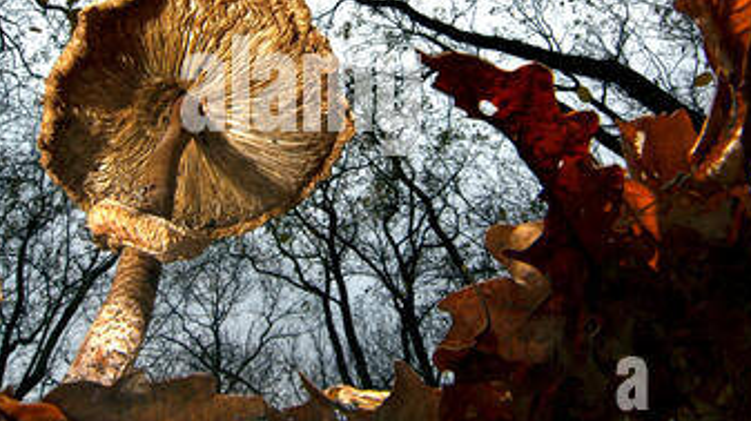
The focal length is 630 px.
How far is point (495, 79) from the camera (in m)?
0.23
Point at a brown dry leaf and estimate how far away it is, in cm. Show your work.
Position in the image: (159, 406)
Endpoints: (45, 402), (266, 410)
Size in pixels = √((266 - 45)² + (410 - 402)²) = 221 px
Physical size ≈ 7.7 cm
Depth = focal length × physical size / size in pixels = 630 × 7.7 / 221 = 22.0 cm
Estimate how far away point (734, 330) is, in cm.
21.2
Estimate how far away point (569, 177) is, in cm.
23.7
